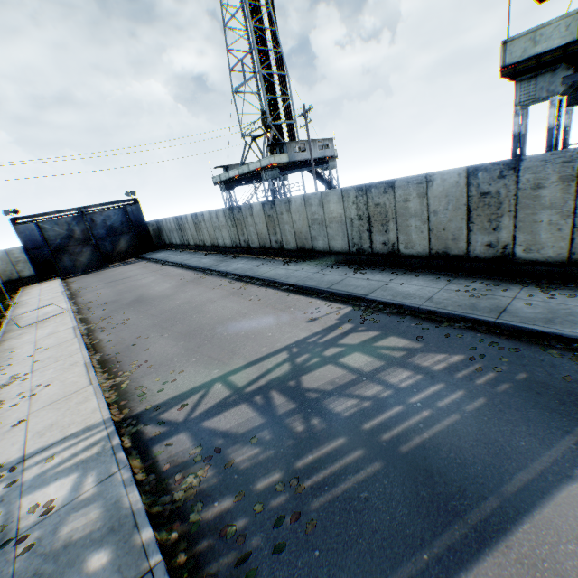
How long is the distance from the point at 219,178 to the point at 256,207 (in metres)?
21.6

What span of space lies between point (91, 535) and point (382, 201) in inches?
463

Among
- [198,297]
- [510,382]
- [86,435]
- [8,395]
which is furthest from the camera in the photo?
[198,297]

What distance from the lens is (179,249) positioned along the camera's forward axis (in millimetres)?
30484

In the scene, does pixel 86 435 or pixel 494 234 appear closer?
pixel 86 435

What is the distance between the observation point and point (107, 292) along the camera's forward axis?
747 inches

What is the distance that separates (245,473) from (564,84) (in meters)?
15.2

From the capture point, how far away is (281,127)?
36.3 m

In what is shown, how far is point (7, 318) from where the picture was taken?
53.5ft

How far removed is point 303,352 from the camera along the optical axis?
7.54 metres

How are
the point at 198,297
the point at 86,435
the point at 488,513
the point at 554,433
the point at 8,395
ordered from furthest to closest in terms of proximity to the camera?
the point at 198,297, the point at 8,395, the point at 86,435, the point at 554,433, the point at 488,513

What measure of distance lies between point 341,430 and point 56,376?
857cm

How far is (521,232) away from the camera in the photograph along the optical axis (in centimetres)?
830

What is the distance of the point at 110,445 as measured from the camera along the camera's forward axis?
5.43 metres

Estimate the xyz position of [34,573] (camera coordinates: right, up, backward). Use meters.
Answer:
(-3.17, -3.55, -3.61)

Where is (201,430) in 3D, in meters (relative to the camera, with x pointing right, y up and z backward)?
(-1.70, -2.75, -5.63)

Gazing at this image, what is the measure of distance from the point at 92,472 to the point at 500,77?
15.9 metres

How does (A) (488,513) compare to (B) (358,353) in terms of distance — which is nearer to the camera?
(A) (488,513)

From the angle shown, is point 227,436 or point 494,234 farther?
point 494,234

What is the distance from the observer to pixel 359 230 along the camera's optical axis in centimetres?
1251

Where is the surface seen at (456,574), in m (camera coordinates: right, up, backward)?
(1.74, -2.97, -3.00)

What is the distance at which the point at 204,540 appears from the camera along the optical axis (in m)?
3.77

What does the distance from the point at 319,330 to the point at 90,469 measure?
19.2 ft
